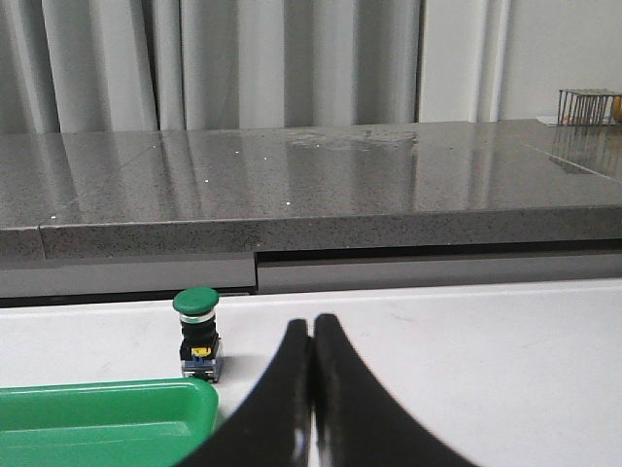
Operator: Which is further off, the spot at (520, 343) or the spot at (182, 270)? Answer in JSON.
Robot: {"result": "spot at (182, 270)"}
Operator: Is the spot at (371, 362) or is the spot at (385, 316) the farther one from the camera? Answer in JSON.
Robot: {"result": "spot at (385, 316)"}
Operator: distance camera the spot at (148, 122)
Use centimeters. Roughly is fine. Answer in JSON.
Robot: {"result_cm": 108}
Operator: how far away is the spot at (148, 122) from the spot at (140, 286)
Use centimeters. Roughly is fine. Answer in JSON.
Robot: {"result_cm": 62}
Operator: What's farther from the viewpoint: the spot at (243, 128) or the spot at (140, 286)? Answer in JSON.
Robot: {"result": "spot at (243, 128)"}
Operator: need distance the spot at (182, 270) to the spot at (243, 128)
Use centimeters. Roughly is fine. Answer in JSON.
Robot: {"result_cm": 59}
